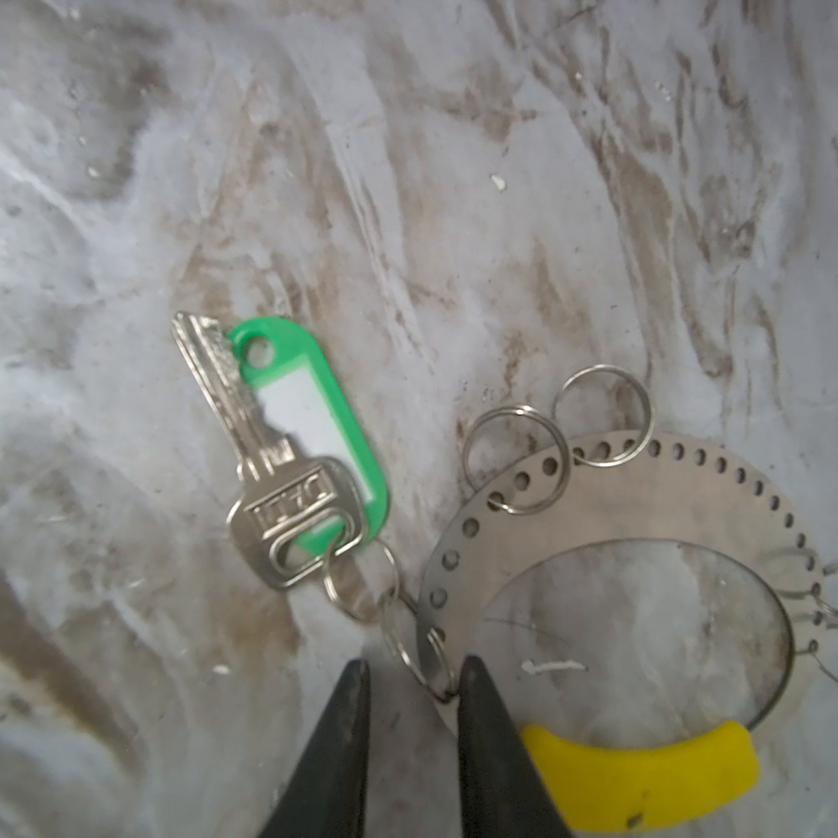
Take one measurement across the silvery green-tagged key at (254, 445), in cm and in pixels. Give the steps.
Actual size ≈ 4.7 cm
Endpoints: (176, 315), (306, 531)
Apparent size = √((306 - 176)² + (531 - 315)²) = 252 px
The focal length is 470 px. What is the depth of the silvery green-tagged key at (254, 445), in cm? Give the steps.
Depth = focal length × actual size / apparent size = 470 × 4.7 / 252 = 8.8 cm
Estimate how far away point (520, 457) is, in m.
0.115
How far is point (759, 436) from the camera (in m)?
0.140
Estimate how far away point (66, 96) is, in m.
0.085
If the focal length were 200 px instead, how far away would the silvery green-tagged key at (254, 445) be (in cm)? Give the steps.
Depth = focal length × actual size / apparent size = 200 × 4.7 / 252 = 3.7 cm
